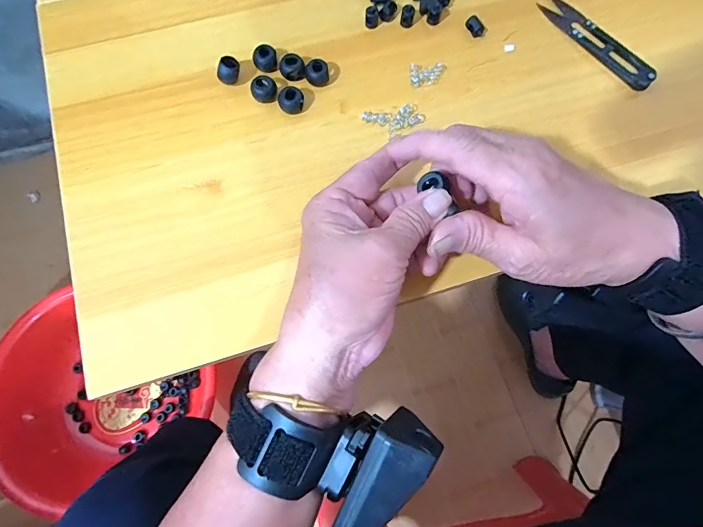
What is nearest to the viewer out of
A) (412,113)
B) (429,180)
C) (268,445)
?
(268,445)

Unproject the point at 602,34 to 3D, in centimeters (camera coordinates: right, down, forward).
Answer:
(18.5, -16.8, 29.7)

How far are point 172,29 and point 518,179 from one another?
26.5cm

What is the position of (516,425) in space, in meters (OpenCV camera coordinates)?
(0.277, 0.273, 0.678)

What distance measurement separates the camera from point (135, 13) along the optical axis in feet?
0.963

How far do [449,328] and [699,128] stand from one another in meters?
0.498

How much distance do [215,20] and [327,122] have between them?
0.115 m

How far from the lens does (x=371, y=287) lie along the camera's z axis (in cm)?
17.8

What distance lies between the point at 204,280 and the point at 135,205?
6.9 cm

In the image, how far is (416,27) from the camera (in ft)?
0.995

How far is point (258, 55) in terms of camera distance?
27.9 centimetres

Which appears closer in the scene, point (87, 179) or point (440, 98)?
point (87, 179)

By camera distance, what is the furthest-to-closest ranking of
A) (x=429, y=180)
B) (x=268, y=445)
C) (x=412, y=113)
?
(x=412, y=113) → (x=429, y=180) → (x=268, y=445)

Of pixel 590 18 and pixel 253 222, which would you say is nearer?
pixel 253 222

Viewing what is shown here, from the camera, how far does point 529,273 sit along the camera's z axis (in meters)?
0.201

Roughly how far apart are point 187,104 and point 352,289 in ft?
0.642

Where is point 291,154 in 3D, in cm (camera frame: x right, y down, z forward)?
(-4.0, -7.3, 27.1)

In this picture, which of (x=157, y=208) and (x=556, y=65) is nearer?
(x=157, y=208)

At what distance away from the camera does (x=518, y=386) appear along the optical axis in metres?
0.700

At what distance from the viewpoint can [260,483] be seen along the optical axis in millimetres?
179

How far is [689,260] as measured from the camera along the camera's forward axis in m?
0.188

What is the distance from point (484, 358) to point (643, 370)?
35.8 centimetres

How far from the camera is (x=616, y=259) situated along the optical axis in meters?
0.187
